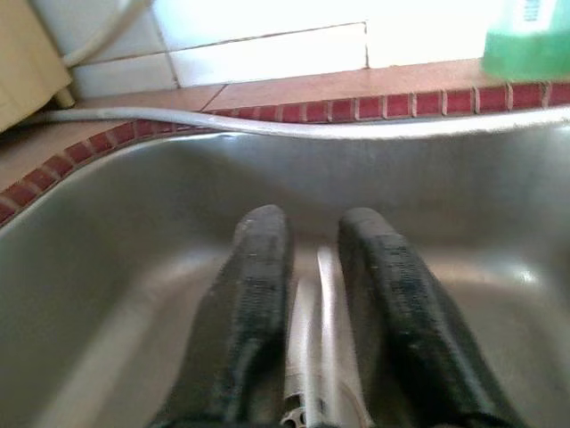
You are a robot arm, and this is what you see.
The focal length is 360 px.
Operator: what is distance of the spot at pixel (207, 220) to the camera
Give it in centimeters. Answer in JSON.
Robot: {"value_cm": 33.1}
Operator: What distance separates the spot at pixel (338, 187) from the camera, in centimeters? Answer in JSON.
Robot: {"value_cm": 27.0}
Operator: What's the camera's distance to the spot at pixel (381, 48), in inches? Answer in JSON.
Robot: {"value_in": 11.6}
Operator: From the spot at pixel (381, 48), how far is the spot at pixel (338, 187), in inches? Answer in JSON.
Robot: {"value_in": 5.0}
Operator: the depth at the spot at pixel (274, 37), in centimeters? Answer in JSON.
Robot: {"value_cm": 31.1}
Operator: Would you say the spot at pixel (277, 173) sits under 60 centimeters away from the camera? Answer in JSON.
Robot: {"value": true}
